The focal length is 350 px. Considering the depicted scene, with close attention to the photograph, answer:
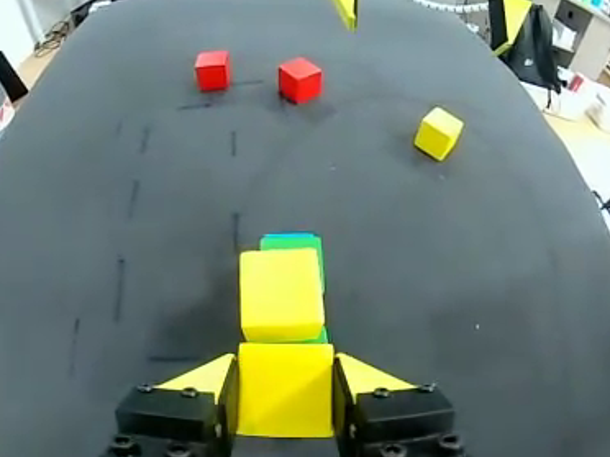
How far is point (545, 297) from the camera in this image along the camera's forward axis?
22.6 cm

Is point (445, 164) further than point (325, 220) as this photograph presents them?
Yes

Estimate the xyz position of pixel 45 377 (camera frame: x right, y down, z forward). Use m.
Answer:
(-0.176, 0.103, 0.170)

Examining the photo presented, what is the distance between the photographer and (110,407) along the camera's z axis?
169 mm

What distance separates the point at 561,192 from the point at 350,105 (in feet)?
0.796

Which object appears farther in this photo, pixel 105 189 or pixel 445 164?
pixel 445 164

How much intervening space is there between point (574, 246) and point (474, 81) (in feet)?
0.791

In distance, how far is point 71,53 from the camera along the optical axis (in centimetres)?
38.9

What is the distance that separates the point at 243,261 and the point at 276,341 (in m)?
0.033

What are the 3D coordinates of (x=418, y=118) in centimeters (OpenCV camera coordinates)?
(11.5, -11.0, 32.2)

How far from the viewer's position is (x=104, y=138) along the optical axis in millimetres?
287

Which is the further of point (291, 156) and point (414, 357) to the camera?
point (291, 156)

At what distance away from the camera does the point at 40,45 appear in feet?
6.093

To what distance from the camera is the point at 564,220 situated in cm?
26.9

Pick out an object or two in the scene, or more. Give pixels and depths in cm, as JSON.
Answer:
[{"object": "held yellow cube", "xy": [286, 398], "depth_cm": 10.6}, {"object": "placed yellow cube", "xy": [284, 292], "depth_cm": 12.6}, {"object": "red cubes", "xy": [300, 77], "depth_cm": 29.5}]

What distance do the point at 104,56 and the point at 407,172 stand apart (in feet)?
1.379

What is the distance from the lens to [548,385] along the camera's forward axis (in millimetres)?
188

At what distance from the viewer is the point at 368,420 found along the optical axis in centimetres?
6.9
